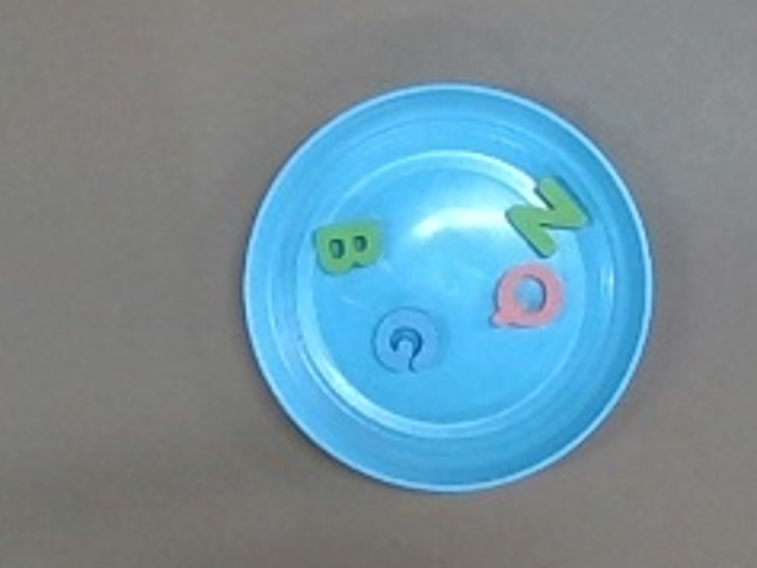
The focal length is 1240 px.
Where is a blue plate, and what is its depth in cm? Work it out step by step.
Location: (455, 419)
Endpoints: (244, 288), (653, 288)
Size in the image = 653 − 244 = 409 px
Actual size ≈ 19.9 cm
Distance from the camera = focal length × actual size / size in the image = 1240 × 19.9 / 409 = 60.3 cm
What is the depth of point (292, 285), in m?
0.613
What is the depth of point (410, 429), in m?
0.616
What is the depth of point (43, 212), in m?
0.622
